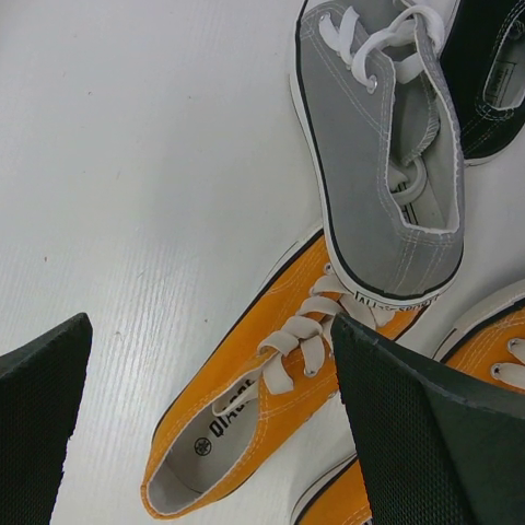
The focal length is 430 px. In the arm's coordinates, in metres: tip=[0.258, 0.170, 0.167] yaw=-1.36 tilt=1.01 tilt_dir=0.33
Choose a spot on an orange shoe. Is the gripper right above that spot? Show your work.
Orange shoe: pixel (268, 376)
Spot straight below the gripper: (247, 322)
Error right in the image ~ 0.014 m
Error up in the image ~ -0.029 m
Image right, in the arm's axes = (cos(yaw), sin(yaw)) = (cos(-1.36), sin(-1.36)) = (0.209, -0.978)
Image up, in the arm's axes = (-sin(yaw), cos(yaw)) = (0.978, 0.209)
Move = error right * image right + error up * image up = 0.014 * (0.209, -0.978) + (-0.029) * (0.978, 0.209) = (-0.025, -0.020) m
Target = tip + move = (0.258, 0.170) + (-0.025, -0.020) = (0.233, 0.150) m
Length of the move = sqrt((-0.025)**2 + (-0.020)**2) = 0.032 m
Lined up (within 0.02 m)? 0.032 >= 0.02, so no
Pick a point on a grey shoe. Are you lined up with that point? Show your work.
Grey shoe: pixel (383, 136)
Spot straight below the gripper: (247, 322)
Error right in the image ~ 0.075 m
Error up in the image ~ 0.092 m
Image right, in the arm's axes = (cos(yaw), sin(yaw)) = (cos(-1.36), sin(-1.36)) = (0.209, -0.978)
Image up, in the arm's axes = (-sin(yaw), cos(yaw)) = (0.978, 0.209)
Move = error right * image right + error up * image up = 0.075 * (0.209, -0.978) + 0.092 * (0.978, 0.209) = (0.106, -0.054) m
Target = tip + move = (0.258, 0.170) + (0.106, -0.054) = (0.364, 0.116) m
Length of the move = sqrt(0.106**2 + (-0.054)**2) = 0.119 m
Lined up (within 0.02 m)? 0.119 >= 0.02, so no
